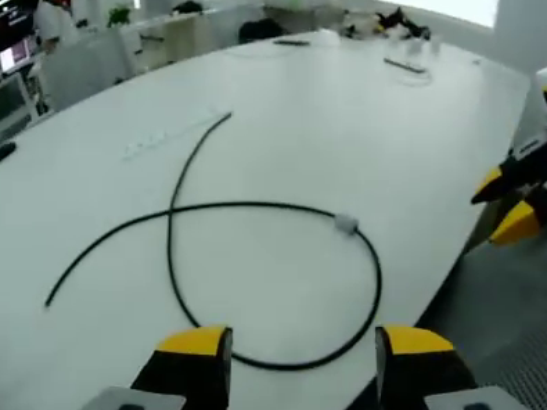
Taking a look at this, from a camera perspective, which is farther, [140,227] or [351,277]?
[140,227]

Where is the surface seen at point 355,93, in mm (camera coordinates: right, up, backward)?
(219, 306, -740)

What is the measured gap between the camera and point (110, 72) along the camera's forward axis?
1158 millimetres

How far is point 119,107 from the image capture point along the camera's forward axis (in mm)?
778

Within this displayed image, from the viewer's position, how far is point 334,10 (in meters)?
2.114

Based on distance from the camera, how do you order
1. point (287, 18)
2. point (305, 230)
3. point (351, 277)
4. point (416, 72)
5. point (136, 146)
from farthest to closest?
point (287, 18) → point (416, 72) → point (136, 146) → point (305, 230) → point (351, 277)

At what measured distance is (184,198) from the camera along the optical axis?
0.457 meters

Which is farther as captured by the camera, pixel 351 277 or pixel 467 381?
pixel 351 277

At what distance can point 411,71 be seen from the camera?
0.922 metres

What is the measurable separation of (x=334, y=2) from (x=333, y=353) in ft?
9.018

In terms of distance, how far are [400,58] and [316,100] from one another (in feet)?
2.128

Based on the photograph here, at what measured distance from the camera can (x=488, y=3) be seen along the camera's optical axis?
4.249 feet

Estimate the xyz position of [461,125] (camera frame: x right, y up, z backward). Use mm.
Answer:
(472, 201, -611)

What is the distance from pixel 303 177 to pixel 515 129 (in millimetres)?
676

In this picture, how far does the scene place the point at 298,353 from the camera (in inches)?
10.76

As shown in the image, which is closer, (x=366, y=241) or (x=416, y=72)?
(x=366, y=241)

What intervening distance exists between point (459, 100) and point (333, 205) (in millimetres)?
653

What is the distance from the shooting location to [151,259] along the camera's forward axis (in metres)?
0.371

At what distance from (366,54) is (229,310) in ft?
3.770

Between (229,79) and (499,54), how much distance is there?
1994mm

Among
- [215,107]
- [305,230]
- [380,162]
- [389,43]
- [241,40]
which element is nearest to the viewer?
[305,230]

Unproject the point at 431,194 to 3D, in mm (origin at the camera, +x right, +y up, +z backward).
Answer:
(257, 16, -431)

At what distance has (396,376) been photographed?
69 mm
